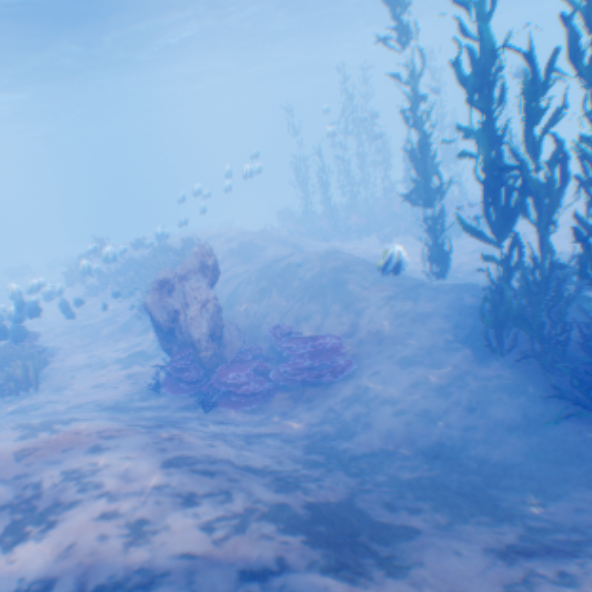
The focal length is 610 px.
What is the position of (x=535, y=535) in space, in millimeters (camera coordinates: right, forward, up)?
(2213, 5787, -2272)

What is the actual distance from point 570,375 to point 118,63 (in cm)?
4011

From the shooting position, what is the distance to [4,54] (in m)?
32.4

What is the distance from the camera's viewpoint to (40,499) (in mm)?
6003

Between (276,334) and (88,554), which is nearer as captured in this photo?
(88,554)

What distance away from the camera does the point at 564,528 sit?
19.9 ft

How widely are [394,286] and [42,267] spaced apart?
3955 centimetres

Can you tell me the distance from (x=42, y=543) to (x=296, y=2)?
1470 inches

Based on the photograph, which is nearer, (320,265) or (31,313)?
(320,265)

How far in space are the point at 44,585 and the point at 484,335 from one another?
25.5 ft

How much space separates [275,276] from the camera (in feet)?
51.0

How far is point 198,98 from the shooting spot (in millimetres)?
70805

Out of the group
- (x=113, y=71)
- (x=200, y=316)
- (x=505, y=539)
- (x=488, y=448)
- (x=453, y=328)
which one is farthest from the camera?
(x=113, y=71)

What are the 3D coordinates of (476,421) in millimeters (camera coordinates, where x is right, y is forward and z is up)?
(2622, 9199, -1905)

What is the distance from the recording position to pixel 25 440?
779cm

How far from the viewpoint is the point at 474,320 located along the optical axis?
11625mm

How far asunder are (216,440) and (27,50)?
31815mm

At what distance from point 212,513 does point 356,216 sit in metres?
27.8

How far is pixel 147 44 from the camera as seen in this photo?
1511 inches

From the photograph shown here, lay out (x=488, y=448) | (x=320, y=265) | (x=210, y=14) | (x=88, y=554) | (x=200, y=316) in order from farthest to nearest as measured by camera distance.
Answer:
(x=210, y=14) → (x=320, y=265) → (x=200, y=316) → (x=488, y=448) → (x=88, y=554)

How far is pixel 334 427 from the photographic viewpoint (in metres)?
10.0

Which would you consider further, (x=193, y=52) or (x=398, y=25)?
(x=193, y=52)

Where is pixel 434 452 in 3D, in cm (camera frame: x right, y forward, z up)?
(192, 870, -225)
